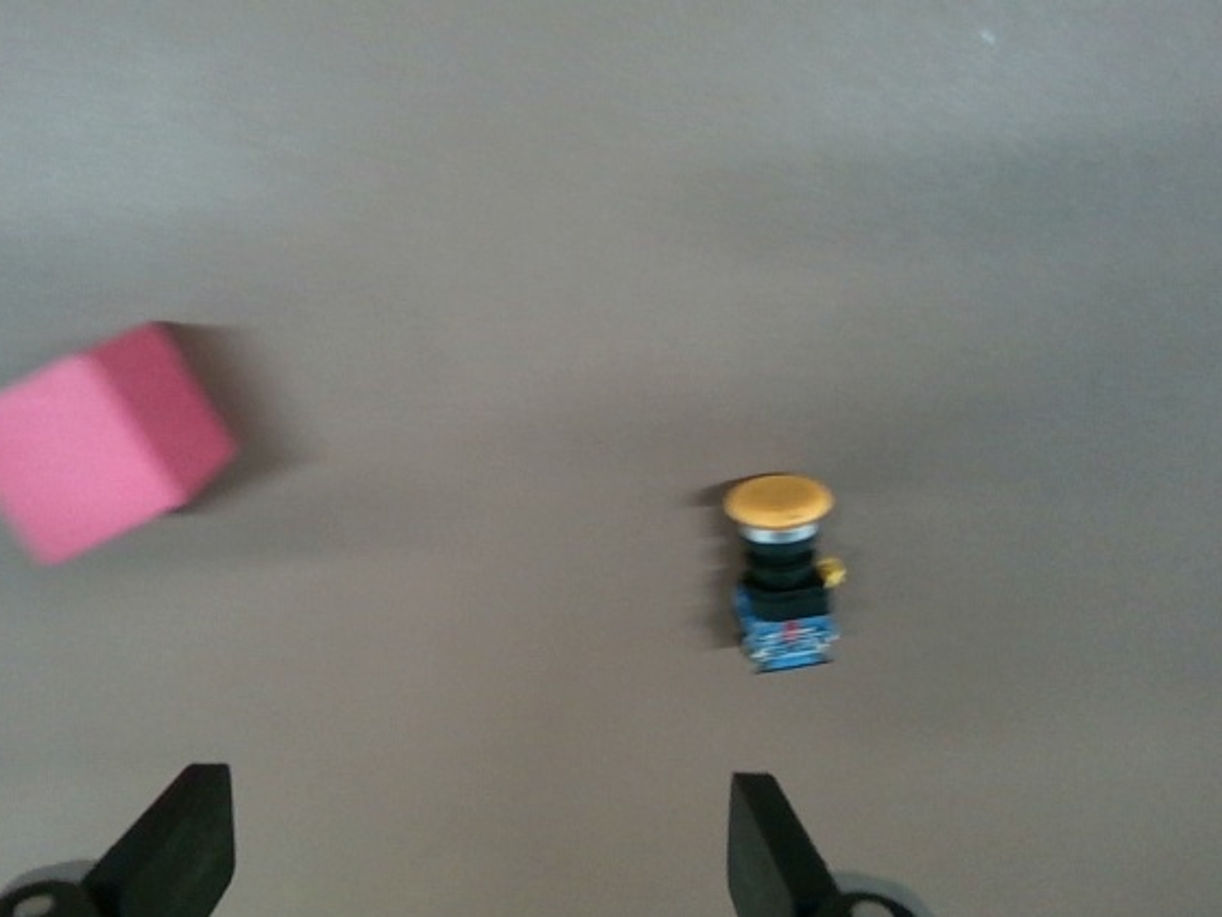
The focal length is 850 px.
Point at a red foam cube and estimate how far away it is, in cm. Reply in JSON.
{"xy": [103, 439], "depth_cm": 28.2}
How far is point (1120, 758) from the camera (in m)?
0.407
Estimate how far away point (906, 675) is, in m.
0.390
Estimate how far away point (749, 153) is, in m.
0.307
